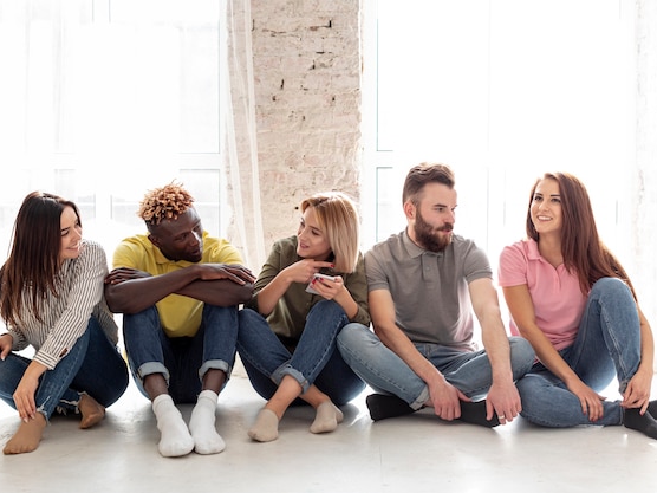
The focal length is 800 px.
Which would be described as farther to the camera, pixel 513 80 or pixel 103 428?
pixel 513 80

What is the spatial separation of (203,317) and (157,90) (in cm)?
145

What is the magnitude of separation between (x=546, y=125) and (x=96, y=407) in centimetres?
247

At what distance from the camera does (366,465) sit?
7.97 feet

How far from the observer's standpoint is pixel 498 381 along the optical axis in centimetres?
273

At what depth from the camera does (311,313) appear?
2.83m

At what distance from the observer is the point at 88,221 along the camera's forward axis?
3893 millimetres

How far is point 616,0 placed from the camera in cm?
392

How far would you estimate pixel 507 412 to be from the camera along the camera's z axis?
8.84ft

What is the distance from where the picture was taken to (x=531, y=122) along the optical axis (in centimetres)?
393

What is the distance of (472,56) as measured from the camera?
12.8 ft

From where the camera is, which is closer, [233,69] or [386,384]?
[386,384]

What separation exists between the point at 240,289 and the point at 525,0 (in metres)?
2.15

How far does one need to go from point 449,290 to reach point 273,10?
1.70 m

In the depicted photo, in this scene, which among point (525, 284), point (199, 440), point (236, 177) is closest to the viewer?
point (199, 440)

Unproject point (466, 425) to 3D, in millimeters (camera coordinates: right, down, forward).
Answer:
(493, 639, 2868)

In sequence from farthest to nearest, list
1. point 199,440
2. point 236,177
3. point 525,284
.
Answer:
point 236,177, point 525,284, point 199,440

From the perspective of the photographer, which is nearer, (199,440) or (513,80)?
(199,440)

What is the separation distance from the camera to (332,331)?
2811 mm

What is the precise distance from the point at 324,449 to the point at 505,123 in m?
2.04

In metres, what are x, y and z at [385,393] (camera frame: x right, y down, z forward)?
(0.21, 0.54, 2.96)

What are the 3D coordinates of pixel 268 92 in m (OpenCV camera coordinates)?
(-0.29, -0.74, 3.87)

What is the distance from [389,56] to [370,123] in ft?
1.18
